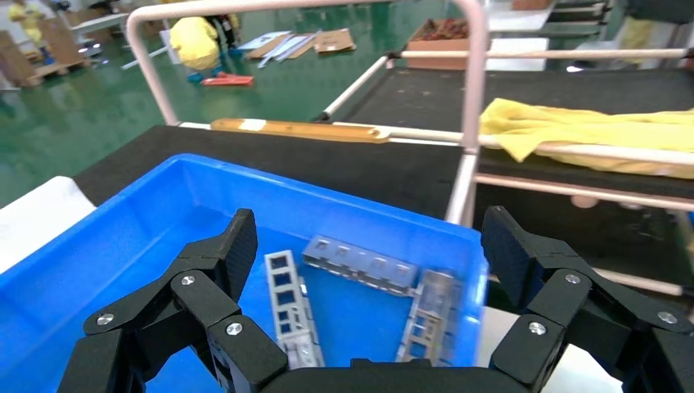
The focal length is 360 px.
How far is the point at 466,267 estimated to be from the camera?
13.01 inches

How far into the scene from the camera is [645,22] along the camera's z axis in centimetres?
137.4

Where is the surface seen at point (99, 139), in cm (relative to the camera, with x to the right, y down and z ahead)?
(-234.4, -57.9, 333.3)

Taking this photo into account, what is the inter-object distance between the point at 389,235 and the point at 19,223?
42.6 cm

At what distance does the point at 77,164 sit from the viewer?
9.945 ft

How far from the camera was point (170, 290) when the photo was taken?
0.351ft

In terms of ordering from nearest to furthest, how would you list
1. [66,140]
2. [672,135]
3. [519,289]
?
[519,289] → [672,135] → [66,140]

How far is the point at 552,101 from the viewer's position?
1119 millimetres

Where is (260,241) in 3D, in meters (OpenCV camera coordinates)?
(-0.098, 0.045, 0.402)

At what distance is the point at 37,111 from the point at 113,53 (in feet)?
5.731

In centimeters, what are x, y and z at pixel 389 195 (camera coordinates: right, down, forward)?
(5.8, -0.8, 49.2)

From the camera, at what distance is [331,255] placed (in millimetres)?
366

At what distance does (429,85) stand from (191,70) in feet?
12.319

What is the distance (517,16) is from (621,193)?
2.281 meters

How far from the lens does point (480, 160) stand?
91.6 cm

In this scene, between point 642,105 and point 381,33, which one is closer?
point 642,105

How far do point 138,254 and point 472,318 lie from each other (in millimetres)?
339

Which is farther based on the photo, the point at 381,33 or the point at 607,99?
the point at 381,33

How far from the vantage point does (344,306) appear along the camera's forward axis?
13.42 inches

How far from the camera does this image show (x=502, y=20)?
2533 millimetres

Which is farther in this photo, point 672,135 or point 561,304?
point 672,135

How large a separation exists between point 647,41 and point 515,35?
113.6 centimetres

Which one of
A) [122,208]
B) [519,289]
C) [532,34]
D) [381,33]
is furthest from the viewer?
[381,33]
